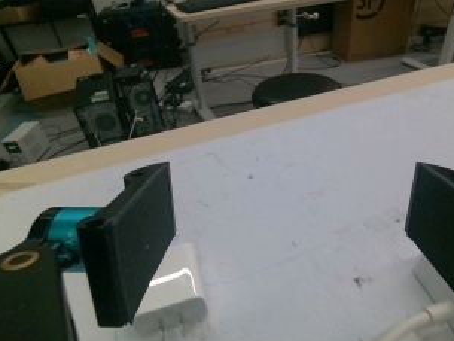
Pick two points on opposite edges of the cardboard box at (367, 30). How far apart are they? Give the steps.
Physical size ~ 61.8 cm
Endpoints: (334, 30), (410, 30)
Size in pixels = 410 - 334 = 76 px
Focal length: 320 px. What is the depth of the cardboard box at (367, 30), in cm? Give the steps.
Distance from the camera = focal length * physical size / size in pixels = 320 * 61.8 / 76 = 260.2 cm
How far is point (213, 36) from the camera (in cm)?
177.4
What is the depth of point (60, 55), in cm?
235.1
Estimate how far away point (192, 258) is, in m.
0.242
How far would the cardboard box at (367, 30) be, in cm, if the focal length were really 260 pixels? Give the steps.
Distance from the camera = focal length * physical size / size in pixels = 260 * 61.8 / 76 = 211.4 cm
